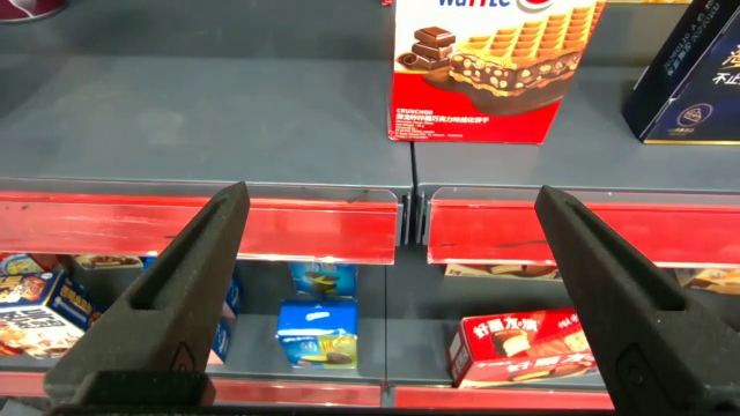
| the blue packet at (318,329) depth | 17.7 inches |
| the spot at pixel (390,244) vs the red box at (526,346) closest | The spot at pixel (390,244) |
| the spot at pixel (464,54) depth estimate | 7.7 inches |
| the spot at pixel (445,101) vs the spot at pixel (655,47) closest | The spot at pixel (445,101) |
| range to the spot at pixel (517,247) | 8.8 inches |
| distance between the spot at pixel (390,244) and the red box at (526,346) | 12.9 inches |
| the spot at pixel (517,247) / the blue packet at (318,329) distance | 11.6 inches |
